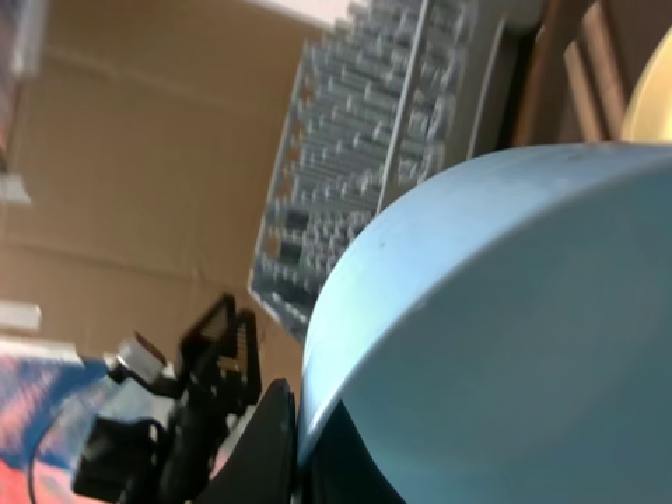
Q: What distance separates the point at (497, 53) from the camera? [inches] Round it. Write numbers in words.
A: fifteen inches
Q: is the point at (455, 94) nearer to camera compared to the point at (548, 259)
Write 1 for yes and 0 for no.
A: 0
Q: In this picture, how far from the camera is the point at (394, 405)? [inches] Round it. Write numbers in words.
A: five inches
